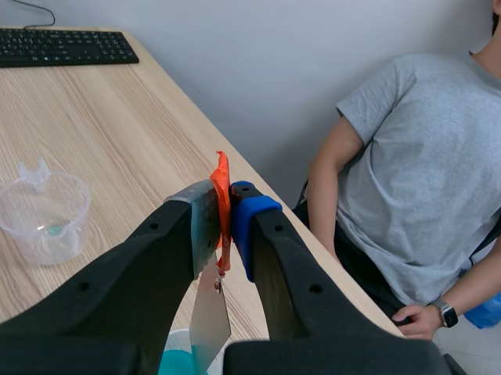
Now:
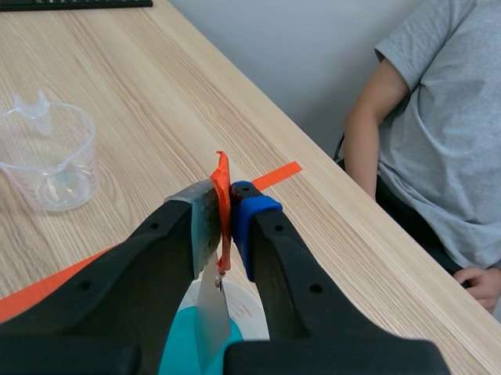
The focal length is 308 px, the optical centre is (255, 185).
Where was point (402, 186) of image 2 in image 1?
[355, 231]
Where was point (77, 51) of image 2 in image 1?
[69, 108]
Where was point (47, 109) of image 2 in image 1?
[48, 176]
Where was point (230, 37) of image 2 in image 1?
[209, 86]
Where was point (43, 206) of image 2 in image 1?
[37, 260]
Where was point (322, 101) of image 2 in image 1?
[292, 143]
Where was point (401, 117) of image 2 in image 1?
[356, 168]
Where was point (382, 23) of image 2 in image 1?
[343, 83]
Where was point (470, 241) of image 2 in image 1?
[411, 282]
